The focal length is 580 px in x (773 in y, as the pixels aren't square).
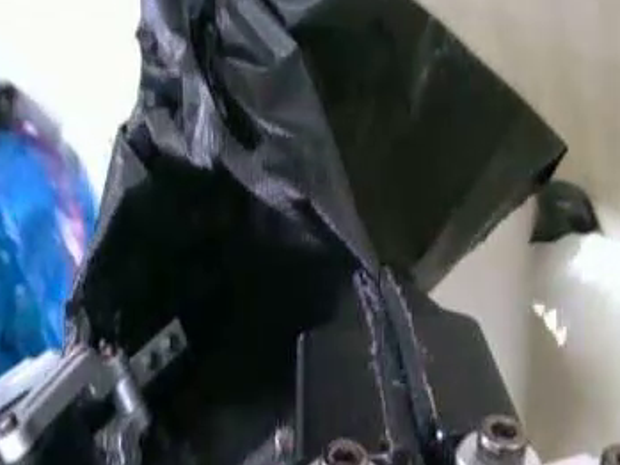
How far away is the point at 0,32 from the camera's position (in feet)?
2.130

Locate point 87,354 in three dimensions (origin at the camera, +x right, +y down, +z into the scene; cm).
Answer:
(-8.0, 3.3, 20.6)

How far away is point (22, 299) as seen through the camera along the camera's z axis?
0.599m

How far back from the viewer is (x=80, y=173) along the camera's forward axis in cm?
68.0

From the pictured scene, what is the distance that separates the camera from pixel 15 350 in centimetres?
59.9

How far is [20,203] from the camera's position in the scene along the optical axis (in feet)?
2.017

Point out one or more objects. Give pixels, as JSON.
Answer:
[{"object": "bag", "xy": [278, 105]}]

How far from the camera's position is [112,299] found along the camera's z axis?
212mm

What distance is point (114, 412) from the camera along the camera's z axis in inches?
8.04

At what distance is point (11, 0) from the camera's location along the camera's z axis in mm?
613
